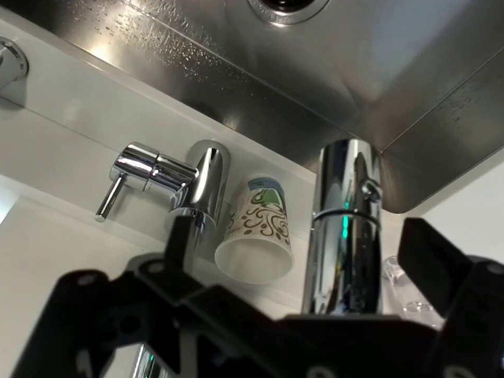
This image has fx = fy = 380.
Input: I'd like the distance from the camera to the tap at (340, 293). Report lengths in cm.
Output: 13.7cm.
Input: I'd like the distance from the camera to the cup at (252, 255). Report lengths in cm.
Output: 43.4cm.
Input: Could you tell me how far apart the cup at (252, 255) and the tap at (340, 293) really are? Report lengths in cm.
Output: 30.0cm.
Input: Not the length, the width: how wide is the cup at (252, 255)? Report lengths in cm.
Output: 7.0cm.
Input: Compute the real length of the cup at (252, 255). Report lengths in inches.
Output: 4.9in.
